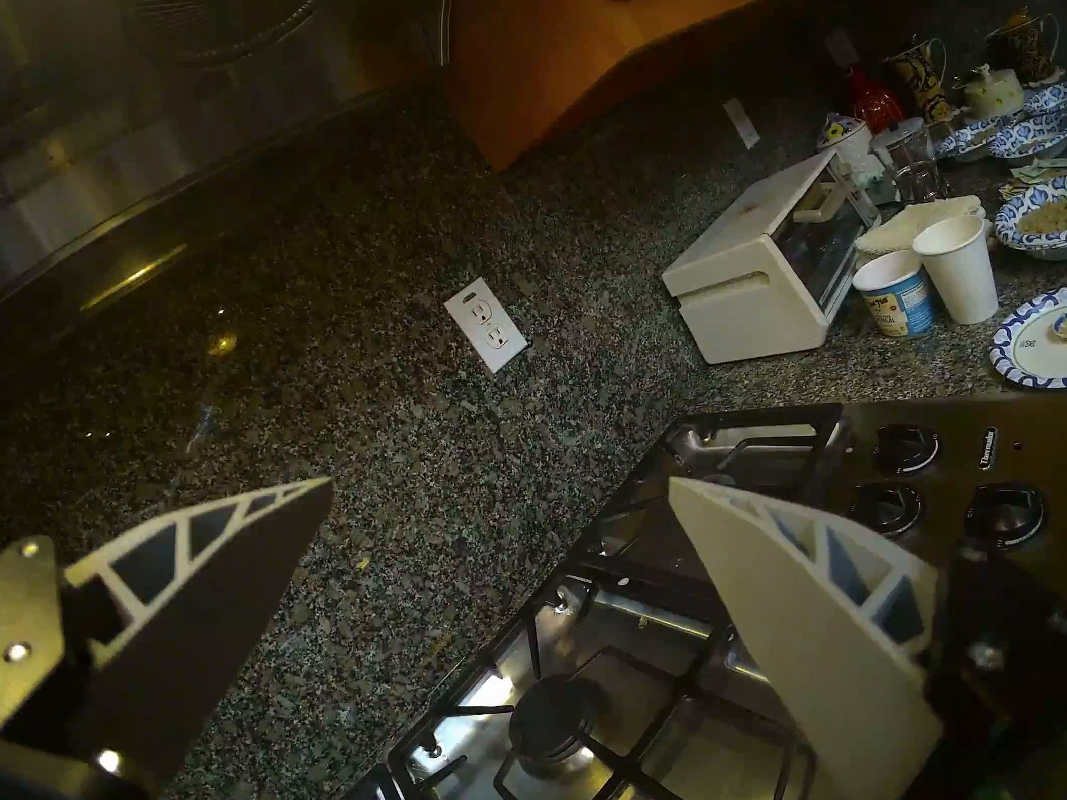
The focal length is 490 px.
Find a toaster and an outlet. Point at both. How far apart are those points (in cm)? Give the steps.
Toaster: at (759, 286), depth ≈ 67.9 cm
Outlet: at (484, 320), depth ≈ 65.3 cm
Gap across the image ≈ 39.2 cm
Depth gap = 67.9 - 65.3 = 2.6 cm
Total distance = sqrt(gap across the image^2 + depth gap^2) = sqrt(39.2^2 + 2.6^2) = 39.3 cm
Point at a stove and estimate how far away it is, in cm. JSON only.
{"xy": [614, 729], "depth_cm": 36.4}
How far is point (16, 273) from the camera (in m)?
0.369
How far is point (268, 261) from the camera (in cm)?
53.4
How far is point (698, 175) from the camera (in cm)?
91.3
